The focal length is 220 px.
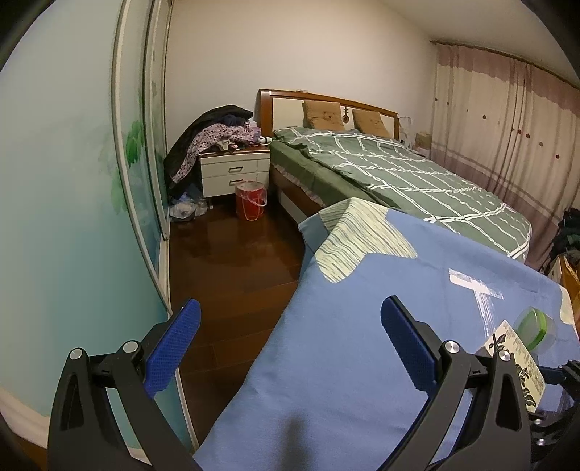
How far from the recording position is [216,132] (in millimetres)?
1522

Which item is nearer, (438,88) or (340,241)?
(340,241)

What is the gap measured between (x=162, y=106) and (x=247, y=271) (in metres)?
1.486

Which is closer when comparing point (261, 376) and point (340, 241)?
point (261, 376)

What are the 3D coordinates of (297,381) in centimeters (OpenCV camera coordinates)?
(0.7, 10.8, 14.4)

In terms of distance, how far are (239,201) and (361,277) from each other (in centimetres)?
158.0

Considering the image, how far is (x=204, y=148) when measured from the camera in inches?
60.40

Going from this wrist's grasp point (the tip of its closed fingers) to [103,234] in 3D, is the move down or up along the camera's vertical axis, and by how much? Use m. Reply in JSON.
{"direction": "up", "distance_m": 0.045}

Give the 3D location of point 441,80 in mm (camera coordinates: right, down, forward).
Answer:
(2254, -2339, 2039)

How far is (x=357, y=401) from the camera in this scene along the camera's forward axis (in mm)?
130

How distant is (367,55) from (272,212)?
220.2 cm

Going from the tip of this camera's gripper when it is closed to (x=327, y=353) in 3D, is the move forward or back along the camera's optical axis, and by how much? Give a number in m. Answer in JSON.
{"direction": "forward", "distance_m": 0.036}

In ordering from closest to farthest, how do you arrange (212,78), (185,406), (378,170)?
1. (185,406)
2. (378,170)
3. (212,78)

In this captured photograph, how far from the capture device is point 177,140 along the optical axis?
156.7cm

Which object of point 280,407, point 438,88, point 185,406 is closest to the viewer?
point 280,407

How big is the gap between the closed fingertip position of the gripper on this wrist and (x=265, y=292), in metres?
1.106

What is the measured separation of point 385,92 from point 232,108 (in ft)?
6.448

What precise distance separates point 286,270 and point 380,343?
46.84 inches

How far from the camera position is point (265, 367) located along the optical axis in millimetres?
153

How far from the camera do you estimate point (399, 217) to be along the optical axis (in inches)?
12.97

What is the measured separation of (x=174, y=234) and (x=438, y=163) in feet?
11.104

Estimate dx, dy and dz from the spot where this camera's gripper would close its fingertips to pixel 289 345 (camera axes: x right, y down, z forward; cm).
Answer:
(0.1, 5.4, 4.0)

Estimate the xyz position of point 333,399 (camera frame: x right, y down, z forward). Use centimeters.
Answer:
(3.4, 11.9, 13.1)

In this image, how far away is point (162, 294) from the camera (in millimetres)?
860

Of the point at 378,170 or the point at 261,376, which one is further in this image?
the point at 378,170

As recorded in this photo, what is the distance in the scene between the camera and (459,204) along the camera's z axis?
103.1 cm

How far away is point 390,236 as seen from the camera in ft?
0.989
